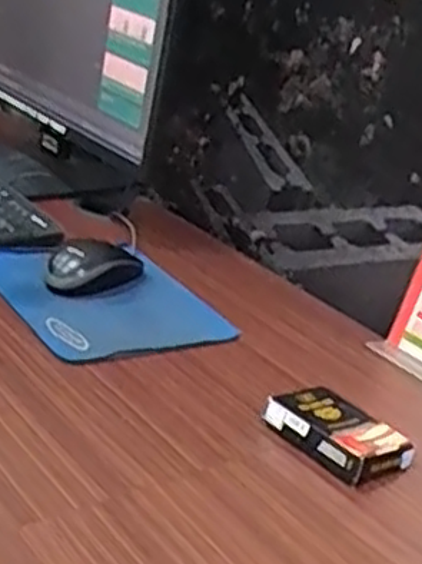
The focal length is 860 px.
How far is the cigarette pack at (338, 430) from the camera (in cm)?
61.9
